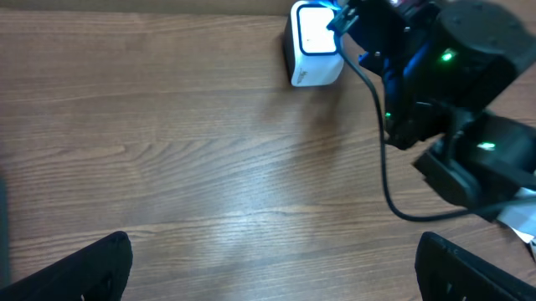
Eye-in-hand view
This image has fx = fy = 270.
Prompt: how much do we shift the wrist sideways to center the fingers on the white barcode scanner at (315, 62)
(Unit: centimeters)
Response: right by 7.6 centimeters

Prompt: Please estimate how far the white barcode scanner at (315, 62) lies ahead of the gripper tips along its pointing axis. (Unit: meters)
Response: about 0.400 meters

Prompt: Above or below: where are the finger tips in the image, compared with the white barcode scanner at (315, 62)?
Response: below

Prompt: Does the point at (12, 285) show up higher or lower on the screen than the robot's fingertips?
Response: lower

